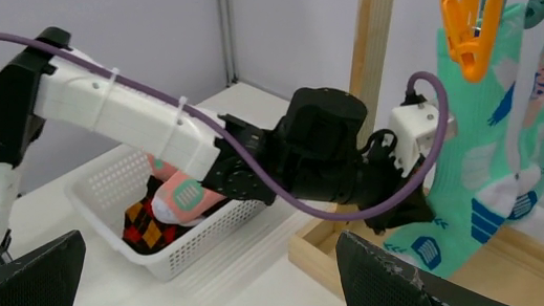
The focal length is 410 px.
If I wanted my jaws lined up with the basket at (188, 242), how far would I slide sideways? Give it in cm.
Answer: Left by 4.0 cm.
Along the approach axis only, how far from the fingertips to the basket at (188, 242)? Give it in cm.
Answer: 23.3 cm.
